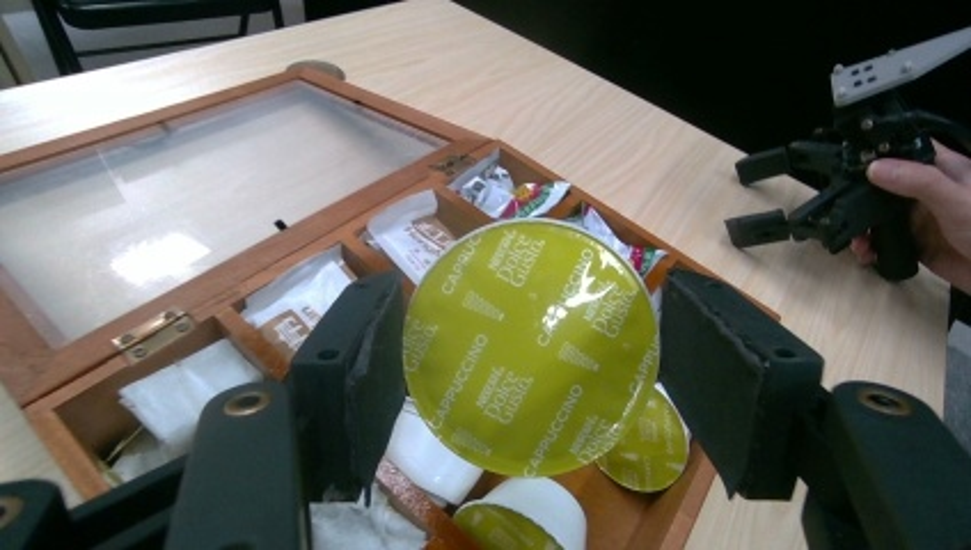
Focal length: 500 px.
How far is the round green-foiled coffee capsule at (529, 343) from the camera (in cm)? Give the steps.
Actual span ≈ 5.0 cm
Opposite edges: (460, 457), (594, 238)
Span in the image = √((594 − 460)² + (457 − 238)²) = 257 px
Depth = focal length × actual span / span in the image = 500 × 5.0 / 257 = 9.7 cm
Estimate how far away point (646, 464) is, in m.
0.217
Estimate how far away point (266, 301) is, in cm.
21.0
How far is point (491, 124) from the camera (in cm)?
43.0
